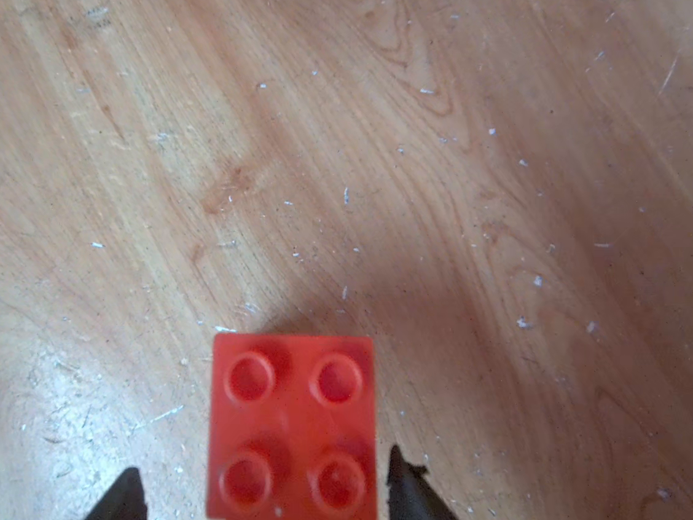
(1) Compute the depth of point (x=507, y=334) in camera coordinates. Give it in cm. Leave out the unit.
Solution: 18.9
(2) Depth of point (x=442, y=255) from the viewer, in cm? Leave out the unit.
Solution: 18.8
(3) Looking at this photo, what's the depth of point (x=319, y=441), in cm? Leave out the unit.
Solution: 8.6
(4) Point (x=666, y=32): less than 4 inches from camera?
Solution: no
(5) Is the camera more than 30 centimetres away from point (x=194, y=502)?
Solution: no
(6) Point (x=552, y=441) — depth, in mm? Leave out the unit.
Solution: 187
